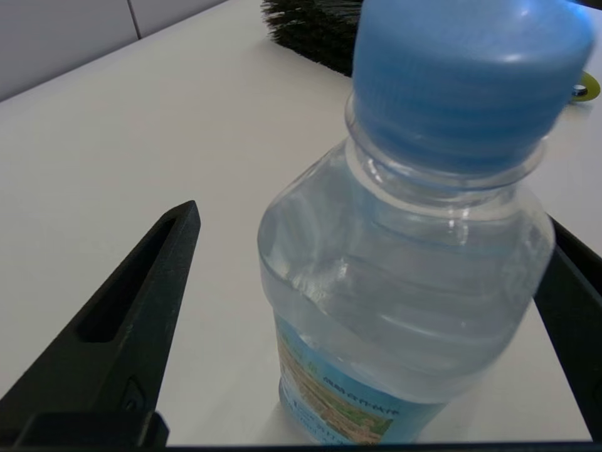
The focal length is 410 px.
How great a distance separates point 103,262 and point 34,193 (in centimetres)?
8.1

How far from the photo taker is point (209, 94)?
0.344 meters

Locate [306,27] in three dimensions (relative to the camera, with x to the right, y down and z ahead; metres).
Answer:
(0.005, -0.180, 0.370)

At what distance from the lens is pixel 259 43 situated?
1.322 ft

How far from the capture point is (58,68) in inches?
14.28

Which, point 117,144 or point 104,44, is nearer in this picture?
point 117,144

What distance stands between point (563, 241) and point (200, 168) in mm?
236

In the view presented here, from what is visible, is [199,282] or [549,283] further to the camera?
[199,282]

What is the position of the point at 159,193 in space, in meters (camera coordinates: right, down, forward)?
(-0.092, -0.021, 0.270)

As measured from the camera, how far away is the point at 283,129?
0.314m

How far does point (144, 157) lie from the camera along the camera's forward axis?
29.3 centimetres

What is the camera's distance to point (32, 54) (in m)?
0.342

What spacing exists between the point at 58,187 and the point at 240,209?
0.122 metres

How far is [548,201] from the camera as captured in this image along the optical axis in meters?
0.263

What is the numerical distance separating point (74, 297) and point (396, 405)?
0.192 meters

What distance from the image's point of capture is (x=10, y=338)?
20.6 cm

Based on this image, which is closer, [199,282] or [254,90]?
[199,282]

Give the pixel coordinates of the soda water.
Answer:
[401, 270]
